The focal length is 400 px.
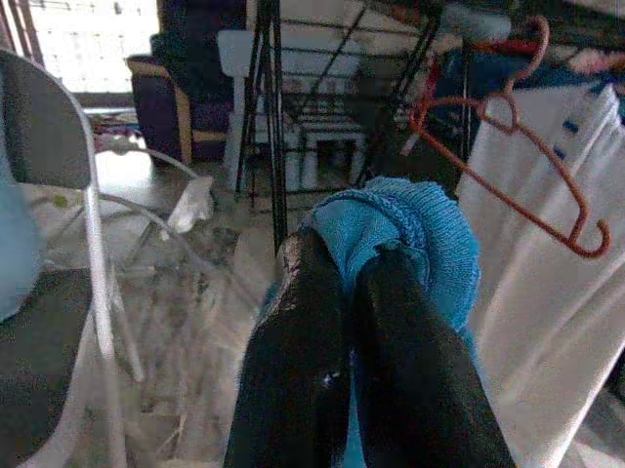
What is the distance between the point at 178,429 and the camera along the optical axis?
81.5cm

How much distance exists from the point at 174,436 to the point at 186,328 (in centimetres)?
28.3

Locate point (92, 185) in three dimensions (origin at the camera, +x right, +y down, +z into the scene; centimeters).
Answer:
(-32.0, -6.7, 56.4)

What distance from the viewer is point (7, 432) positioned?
41.5 cm

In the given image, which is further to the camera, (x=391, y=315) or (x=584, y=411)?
(x=584, y=411)

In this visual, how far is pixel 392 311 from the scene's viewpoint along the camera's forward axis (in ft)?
0.218

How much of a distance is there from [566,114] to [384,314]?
0.620 meters

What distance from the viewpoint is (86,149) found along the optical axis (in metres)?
0.554

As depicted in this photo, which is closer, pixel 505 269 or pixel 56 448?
pixel 56 448

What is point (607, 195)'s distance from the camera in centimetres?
53.6

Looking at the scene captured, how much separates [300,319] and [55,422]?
1.647ft

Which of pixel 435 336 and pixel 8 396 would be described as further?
pixel 8 396

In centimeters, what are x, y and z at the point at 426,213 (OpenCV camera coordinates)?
(2.5, -0.4, 9.1)

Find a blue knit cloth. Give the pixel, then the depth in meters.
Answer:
(400, 229), 0.085 meters

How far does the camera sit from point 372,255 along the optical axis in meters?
0.079

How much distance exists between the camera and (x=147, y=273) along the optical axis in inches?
46.07

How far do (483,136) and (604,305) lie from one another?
30.9 centimetres

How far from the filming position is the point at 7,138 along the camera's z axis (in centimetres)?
51.6
